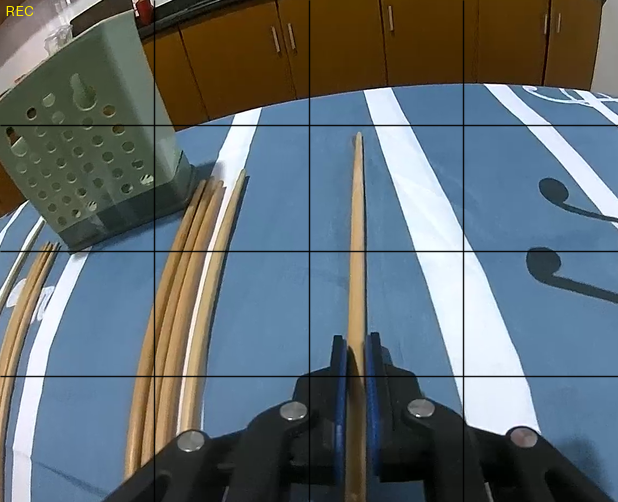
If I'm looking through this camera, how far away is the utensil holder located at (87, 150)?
around 17.6 centimetres

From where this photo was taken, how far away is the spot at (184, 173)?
around 23.2 centimetres

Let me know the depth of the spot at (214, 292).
around 16.5 centimetres

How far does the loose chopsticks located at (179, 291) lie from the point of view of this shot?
around 16.6 centimetres

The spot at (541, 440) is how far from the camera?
around 5.4 centimetres

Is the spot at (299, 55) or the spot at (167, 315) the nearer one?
the spot at (167, 315)

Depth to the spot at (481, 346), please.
around 11.5 centimetres

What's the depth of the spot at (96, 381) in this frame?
around 14.3 centimetres

